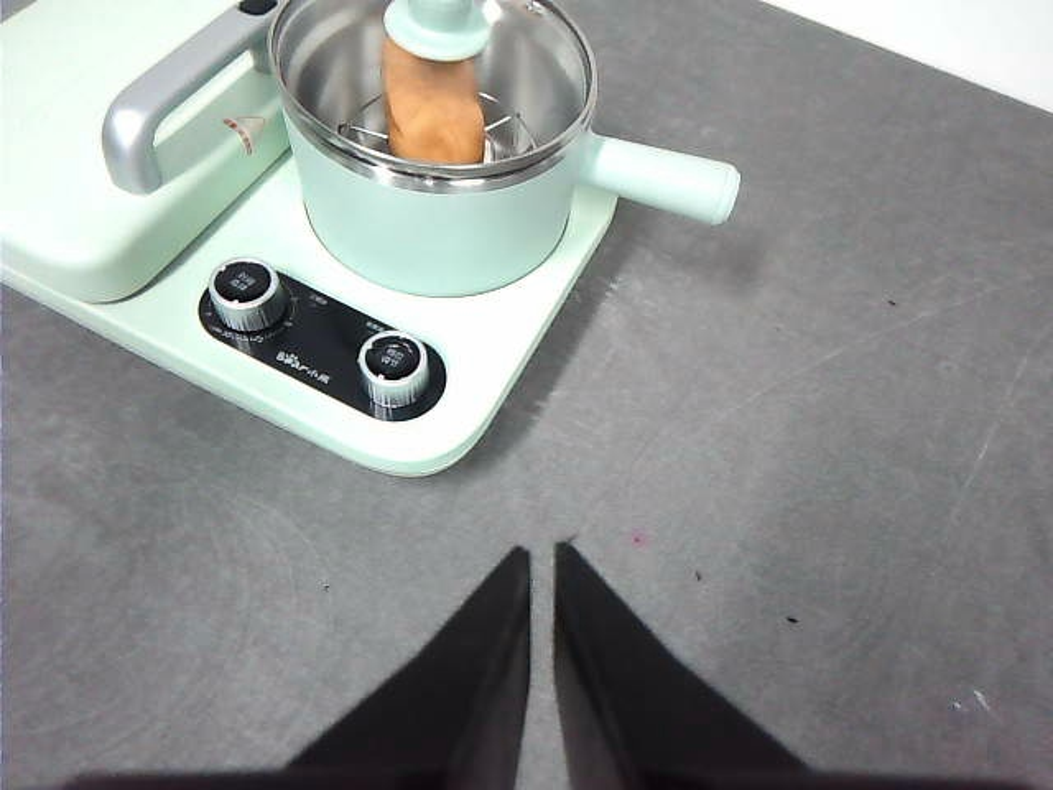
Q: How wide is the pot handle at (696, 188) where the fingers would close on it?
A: 0.029 metres
